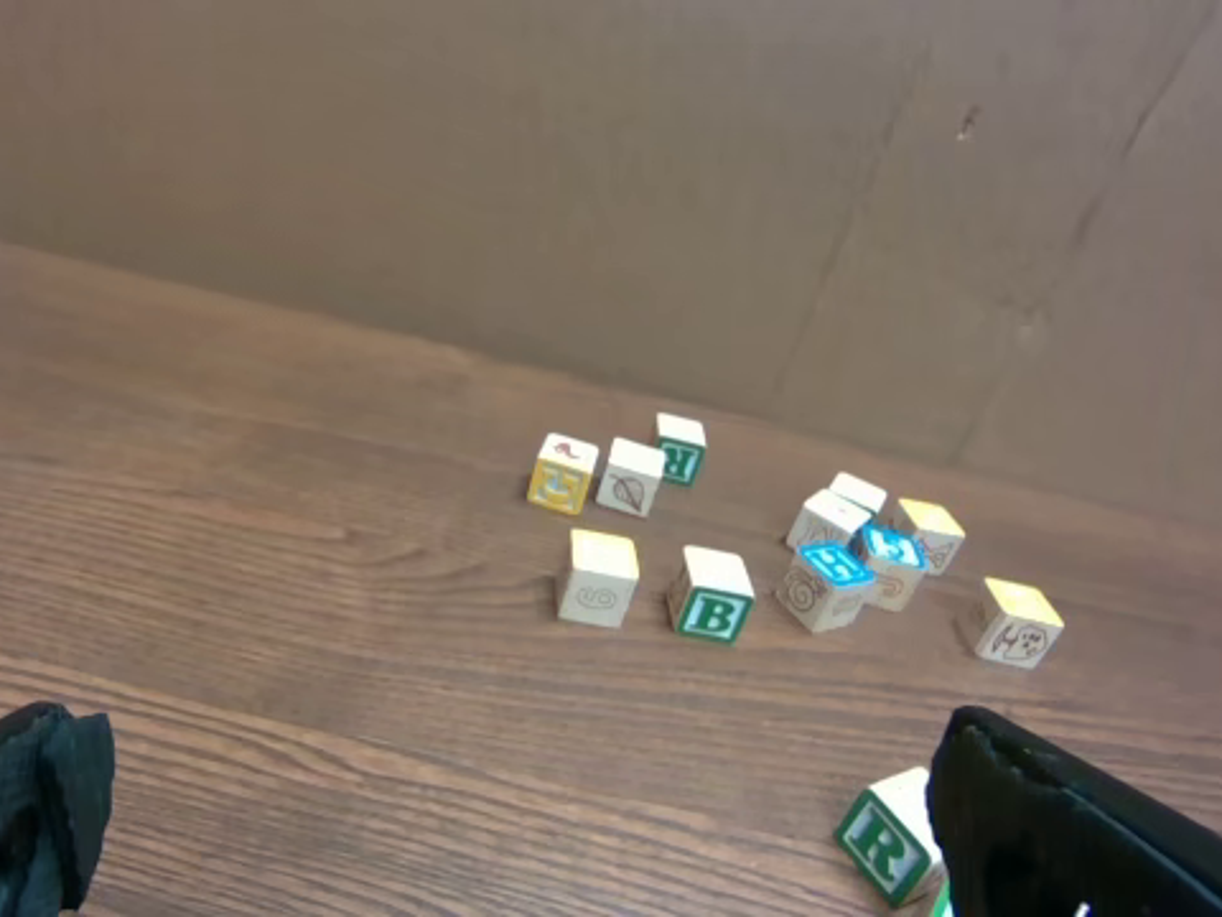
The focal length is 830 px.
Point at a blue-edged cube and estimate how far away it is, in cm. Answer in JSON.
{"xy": [828, 582], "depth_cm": 40.5}
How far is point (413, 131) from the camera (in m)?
0.587
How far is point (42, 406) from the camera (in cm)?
44.7
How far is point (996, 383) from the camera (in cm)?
60.3
